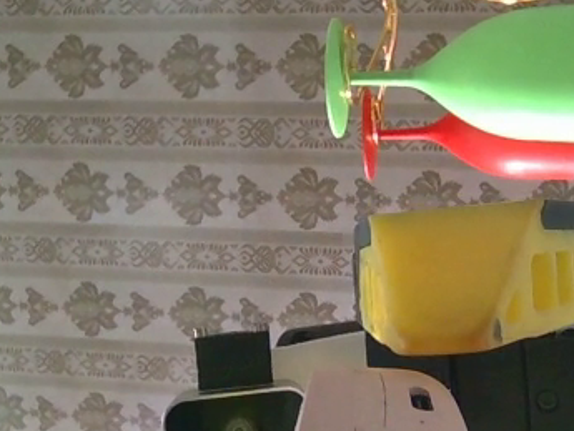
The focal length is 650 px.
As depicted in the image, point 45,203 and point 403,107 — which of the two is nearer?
point 403,107

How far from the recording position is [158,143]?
0.777 metres

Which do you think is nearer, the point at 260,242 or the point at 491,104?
the point at 491,104

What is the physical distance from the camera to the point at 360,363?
19.9cm

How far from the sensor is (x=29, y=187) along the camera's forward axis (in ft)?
2.707

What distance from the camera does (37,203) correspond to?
0.824m

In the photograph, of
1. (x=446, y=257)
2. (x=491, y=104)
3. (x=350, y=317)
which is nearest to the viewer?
(x=446, y=257)

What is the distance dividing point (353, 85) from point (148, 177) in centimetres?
41.0

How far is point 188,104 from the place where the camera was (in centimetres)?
76.3

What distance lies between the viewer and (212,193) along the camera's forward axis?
76.6cm

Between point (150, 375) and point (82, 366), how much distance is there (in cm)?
9.0

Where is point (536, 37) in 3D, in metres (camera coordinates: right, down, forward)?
(0.146, -0.104, 0.376)

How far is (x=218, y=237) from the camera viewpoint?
0.769 m

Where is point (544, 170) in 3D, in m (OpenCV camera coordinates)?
(0.201, -0.036, 0.492)

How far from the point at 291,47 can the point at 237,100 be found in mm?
84

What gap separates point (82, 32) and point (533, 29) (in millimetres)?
560

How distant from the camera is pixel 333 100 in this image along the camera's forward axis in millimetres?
417

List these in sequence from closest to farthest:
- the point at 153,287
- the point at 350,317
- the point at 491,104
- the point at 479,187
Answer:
the point at 491,104
the point at 479,187
the point at 350,317
the point at 153,287

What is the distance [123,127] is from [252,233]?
19.0cm

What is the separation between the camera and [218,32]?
74.6 centimetres

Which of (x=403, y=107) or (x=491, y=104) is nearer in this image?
(x=491, y=104)

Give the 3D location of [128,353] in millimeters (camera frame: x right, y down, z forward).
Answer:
(-192, 170, 815)

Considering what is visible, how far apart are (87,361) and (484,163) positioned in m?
0.562
